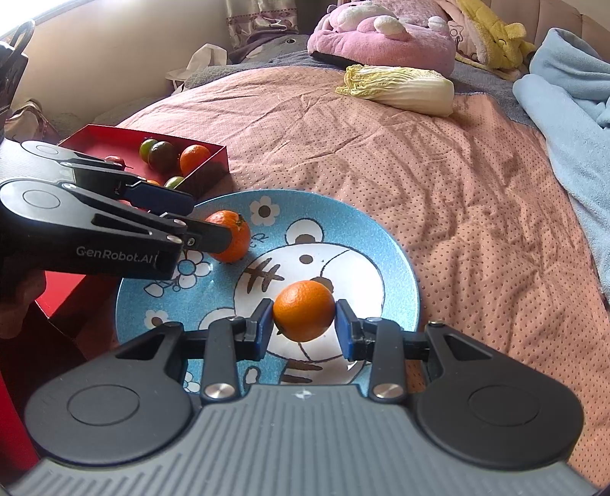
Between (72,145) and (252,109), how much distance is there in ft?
1.07

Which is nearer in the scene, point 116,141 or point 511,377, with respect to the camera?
point 511,377

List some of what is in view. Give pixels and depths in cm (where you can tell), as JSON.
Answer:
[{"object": "cabbage", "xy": [400, 87], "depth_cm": 39.0}, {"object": "pink bedspread", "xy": [381, 152], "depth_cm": 31.9}, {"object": "blue plate", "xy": [396, 267], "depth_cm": 19.3}, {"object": "blue blanket", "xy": [572, 126]}, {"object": "red box", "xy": [213, 160], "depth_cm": 26.8}]

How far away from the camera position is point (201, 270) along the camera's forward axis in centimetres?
21.6

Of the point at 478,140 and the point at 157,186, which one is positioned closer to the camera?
the point at 157,186

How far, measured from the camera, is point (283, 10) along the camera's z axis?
118.0cm

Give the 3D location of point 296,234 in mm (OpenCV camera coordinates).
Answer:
(-7, -4, 247)

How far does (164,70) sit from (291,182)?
1385 millimetres

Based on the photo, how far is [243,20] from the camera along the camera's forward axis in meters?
1.25

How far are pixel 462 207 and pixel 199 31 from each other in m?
1.60

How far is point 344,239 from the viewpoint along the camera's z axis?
23.5 cm

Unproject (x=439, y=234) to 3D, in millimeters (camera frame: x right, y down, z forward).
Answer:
(119, -4, 231)

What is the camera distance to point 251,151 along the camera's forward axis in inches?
13.12

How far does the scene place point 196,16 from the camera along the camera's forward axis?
1098 millimetres

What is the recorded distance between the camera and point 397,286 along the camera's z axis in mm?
185

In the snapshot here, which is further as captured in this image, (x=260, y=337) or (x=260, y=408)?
(x=260, y=337)

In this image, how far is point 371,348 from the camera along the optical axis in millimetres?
94

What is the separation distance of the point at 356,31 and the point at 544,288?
630 mm
